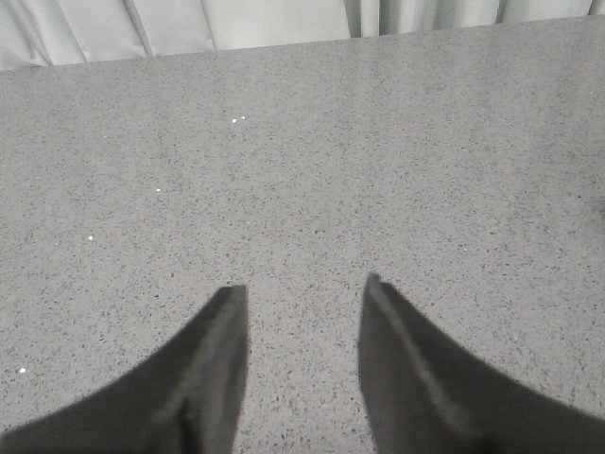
For this image, is the surface at (492, 375) less than 10 cm away from the camera?
A) Yes
B) No

A

Quick one: depth of the surface at (235, 216)?
A) 43.3 cm
B) 27.2 cm

A

So how far away from us is the surface at (287, 60) in this picture?
A) 30.4 cm
B) 64.0 cm
C) 283.2 cm
D) 134.6 cm

B

The surface at (400, 104) or the surface at (63, 253): which one is nearer the camera?
A) the surface at (63, 253)
B) the surface at (400, 104)

A

